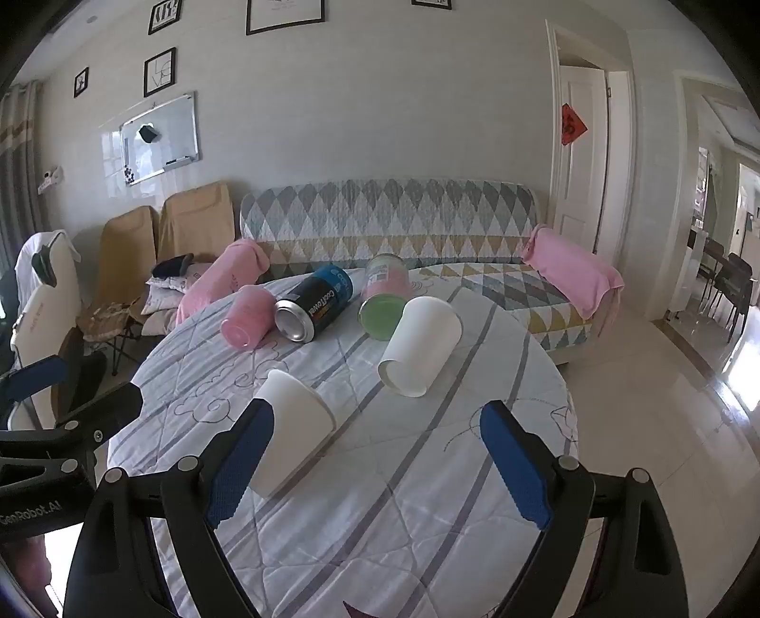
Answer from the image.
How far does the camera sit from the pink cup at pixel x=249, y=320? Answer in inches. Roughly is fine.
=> about 13 inches
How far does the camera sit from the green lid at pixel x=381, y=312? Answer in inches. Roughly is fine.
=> about 13 inches
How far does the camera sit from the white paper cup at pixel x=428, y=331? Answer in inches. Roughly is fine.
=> about 11 inches
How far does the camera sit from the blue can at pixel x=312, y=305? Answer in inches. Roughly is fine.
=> about 14 inches
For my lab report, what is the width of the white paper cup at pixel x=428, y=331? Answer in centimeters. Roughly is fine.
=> about 6 centimeters
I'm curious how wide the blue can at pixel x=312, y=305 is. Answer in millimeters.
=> about 65 millimeters
